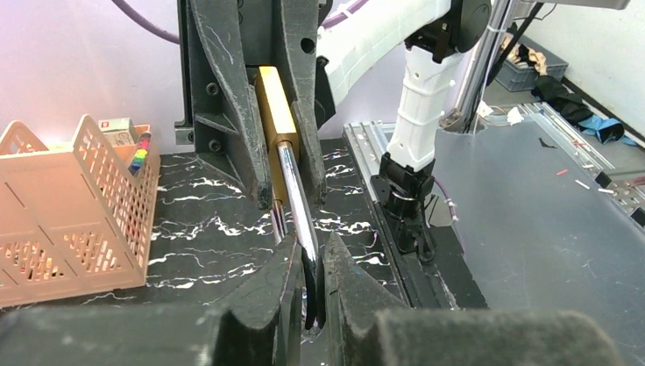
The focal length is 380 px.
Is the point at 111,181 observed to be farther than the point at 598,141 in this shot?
No

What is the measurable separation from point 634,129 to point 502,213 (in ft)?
7.098

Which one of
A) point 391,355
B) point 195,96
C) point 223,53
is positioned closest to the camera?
point 391,355

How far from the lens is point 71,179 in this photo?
1.419 feet

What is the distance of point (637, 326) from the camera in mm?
586

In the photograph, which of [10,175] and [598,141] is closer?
[10,175]

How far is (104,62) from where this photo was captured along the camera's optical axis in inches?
27.96

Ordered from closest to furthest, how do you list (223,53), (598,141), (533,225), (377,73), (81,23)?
(223,53) < (81,23) < (533,225) < (377,73) < (598,141)

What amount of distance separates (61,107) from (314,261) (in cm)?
84.2

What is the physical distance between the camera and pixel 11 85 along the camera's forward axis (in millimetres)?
711

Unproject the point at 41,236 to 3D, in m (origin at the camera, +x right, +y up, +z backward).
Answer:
(-0.365, -0.069, -0.481)

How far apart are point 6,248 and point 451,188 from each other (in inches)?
29.65

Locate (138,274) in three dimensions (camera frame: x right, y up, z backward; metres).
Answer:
(-0.285, -0.142, -0.579)

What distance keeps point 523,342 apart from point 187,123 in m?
0.209

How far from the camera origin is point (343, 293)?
3.27 inches

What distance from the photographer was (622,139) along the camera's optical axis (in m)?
2.223

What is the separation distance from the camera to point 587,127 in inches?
87.11

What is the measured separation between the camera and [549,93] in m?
2.416

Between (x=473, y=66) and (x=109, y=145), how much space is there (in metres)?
0.748

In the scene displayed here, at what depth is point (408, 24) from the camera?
0.394 metres

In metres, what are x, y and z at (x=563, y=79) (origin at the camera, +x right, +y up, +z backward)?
(1.692, 0.726, -2.673)

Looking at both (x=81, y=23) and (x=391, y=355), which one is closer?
(x=391, y=355)

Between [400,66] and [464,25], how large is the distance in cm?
43.3
